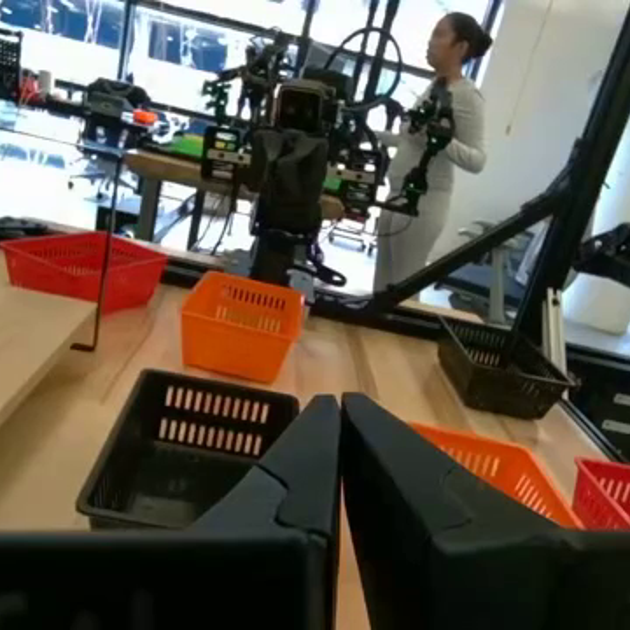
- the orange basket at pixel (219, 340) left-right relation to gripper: Left.
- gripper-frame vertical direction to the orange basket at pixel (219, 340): Down.
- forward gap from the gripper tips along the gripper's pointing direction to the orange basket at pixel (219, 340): 39.6 cm.
